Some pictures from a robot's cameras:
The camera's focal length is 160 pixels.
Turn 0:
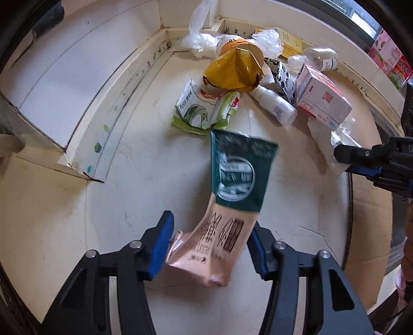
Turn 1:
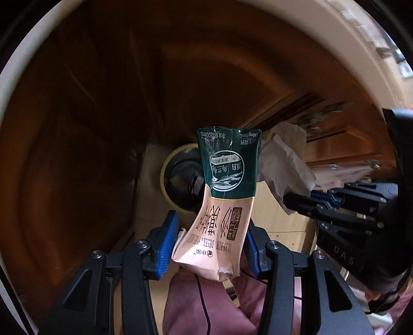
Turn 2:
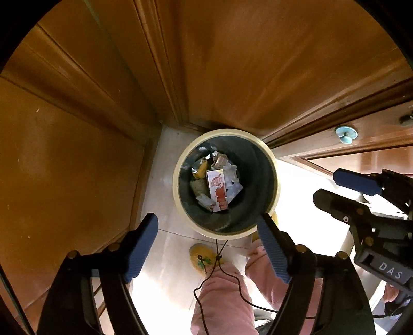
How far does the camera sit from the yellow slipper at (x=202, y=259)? 50.9 cm
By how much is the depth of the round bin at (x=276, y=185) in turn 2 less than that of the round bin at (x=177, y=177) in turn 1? 36.8 cm
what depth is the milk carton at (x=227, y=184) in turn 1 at 10.3 cm
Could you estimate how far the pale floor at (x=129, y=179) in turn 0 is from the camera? 14.2 cm
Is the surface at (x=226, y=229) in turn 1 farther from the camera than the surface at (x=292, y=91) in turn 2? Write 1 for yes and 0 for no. 0
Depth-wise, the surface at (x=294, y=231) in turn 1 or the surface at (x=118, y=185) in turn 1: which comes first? the surface at (x=118, y=185) in turn 1
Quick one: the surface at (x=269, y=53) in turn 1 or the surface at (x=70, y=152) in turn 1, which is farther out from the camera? the surface at (x=70, y=152) in turn 1
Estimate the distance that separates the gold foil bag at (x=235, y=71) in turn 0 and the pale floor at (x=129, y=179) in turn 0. 15.1 cm
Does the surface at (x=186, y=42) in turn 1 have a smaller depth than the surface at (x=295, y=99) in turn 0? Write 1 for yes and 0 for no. 1
